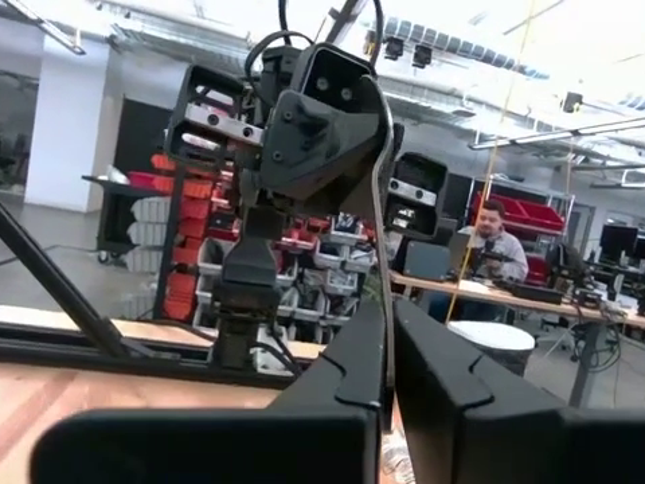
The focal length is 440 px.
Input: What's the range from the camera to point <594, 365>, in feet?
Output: 8.6 ft, roughly.
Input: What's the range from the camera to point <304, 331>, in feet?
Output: 7.4 ft, roughly.
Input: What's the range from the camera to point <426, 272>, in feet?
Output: 7.3 ft, roughly.
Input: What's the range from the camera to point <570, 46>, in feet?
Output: 12.8 ft, roughly.
